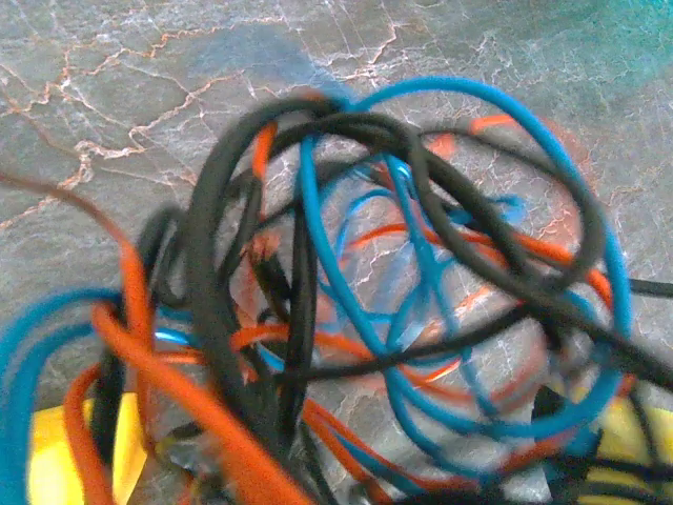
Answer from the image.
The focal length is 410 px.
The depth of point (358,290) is 12.3 centimetres.
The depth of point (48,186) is 9.1 centimetres.
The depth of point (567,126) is 18.0 centimetres.
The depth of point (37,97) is 9.2 centimetres.
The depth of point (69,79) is 9.5 centimetres.
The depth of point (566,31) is 18.8 centimetres.
